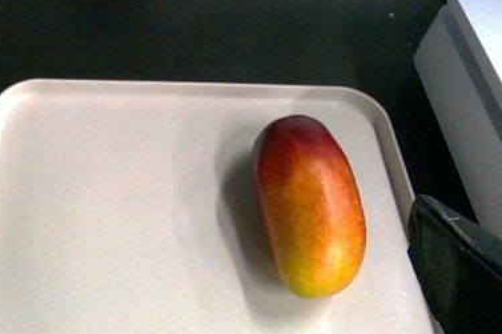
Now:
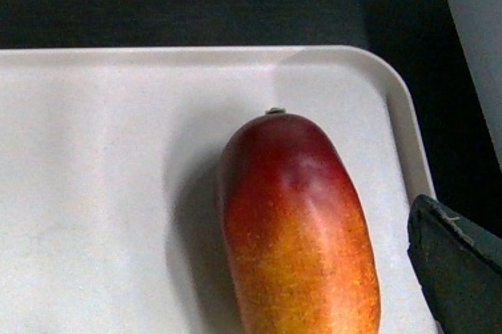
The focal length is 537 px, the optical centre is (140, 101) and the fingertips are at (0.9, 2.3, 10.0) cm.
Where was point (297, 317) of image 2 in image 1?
[307, 222]
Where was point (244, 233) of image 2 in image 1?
[271, 176]
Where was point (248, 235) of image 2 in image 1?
[274, 176]
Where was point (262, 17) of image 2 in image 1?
[283, 72]
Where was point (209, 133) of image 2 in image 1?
[247, 140]
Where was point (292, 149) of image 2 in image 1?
[303, 129]
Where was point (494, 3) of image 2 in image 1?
[440, 57]
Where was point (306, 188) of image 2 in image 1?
[312, 147]
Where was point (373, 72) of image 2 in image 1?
[363, 106]
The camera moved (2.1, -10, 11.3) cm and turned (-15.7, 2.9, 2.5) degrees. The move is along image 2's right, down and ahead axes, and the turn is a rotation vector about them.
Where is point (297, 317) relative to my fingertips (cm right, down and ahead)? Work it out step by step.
Match in image 1: (307, 222)
Lens distortion: small
Corrected for the turn = (307, 222) rotated by (15.7, -2.9, -2.5) degrees = (276, 66)
Disparity in y = 66 - 317 = -251 px
Pixels from centre = 66 - 101 = -35 px
Depth = (focal length * move down - pixels from centre * move ahead) / disparity = (537 * (-10) - (-35) * 11.3) / (-251) = (-5370 - (-395.5)) / (-251) = -4974.5 / (-251) = 19.8 cm
Right of the camera = (x - centre x) * depth / focal length = (297 - 140) * 19.8 / 537 = 5.8 cm
Down from the camera = (y - centre y) * depth / focal length = (317 - 101) * 19.8 / 537 = 8.0 cm
Offset = (right, down, depth) - fingertips = (5.8, 8.0, 19.8) - (0.9, 2.3, 10.0) = (4.9, 5.7, 9.8) cm
Between the fingers? no
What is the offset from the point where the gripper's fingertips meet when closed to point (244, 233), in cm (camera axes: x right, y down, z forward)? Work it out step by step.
Match in image 1: (271, 176)
Lens distortion: small
Corrected for the turn = (271, 176) rotated by (15.7, -2.9, -2.5) degrees = (242, 23)
Disparity in y = 23 - 233 = -210 px
Pixels from centre = 23 - 101 = -78 px
Depth = (focal length * move down - pixels from centre * move ahead) / disparity = (537 * (-10) - (-78) * 11.3) / (-210) = (-5370 - (-881.4)) / (-210) = -4488.6 / (-210) = 21.4 cm
Right of the camera = (x - centre x) * depth / focal length = (244 - 140) * 21.4 / 537 = 4.1 cm
Down from the camera = (y - centre y) * depth / focal length = (233 - 101) * 21.4 / 537 = 5.3 cm
Offset = (right, down, depth) - fingertips = (4.1, 5.3, 21.4) - (0.9, 2.3, 10.0) = (3.2, 3.0, 11.4) cm
Between the fingers? no
